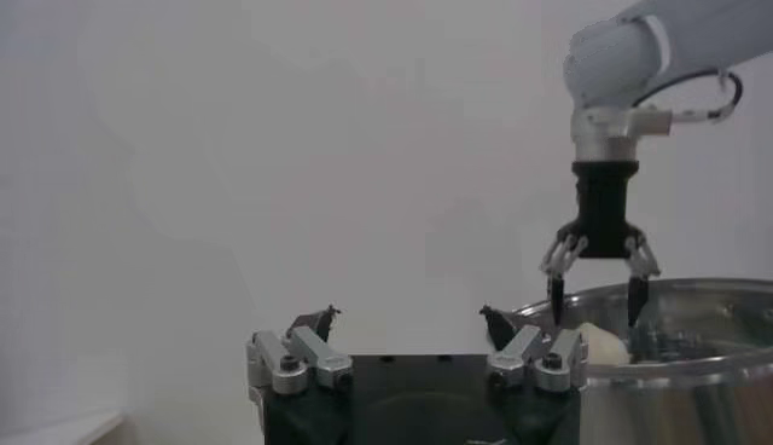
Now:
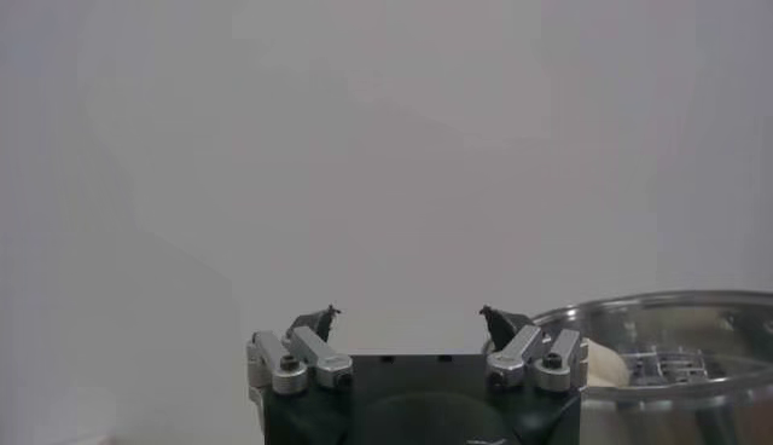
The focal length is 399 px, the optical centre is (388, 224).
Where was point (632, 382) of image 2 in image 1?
[632, 362]
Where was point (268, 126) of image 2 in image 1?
[276, 113]
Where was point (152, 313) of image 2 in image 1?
[162, 296]
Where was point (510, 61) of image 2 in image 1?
[517, 49]
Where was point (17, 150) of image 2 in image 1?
[29, 135]
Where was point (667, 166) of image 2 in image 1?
[672, 156]
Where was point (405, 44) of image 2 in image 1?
[412, 31]
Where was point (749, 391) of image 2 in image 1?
[744, 370]
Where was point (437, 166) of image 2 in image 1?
[443, 154]
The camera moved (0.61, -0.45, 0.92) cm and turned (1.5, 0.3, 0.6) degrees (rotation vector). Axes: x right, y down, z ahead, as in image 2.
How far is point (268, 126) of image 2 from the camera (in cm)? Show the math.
In image 1: (276, 113)
Lens distortion: small
Without the rotation = (276, 113) rotated by (-1.5, -0.3, -0.6) degrees = (273, 125)
Parallax in x = 273 − 268 = 5 px, too small to triangulate
Estimated depth ≈ 65.3 cm
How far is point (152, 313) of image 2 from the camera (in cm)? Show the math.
In image 1: (162, 296)
Lens distortion: small
Without the rotation = (162, 296) rotated by (-1.5, -0.3, -0.6) degrees = (159, 309)
Parallax in x = 159 − 152 = 7 px, too small to triangulate
Estimated depth ≈ 65.6 cm
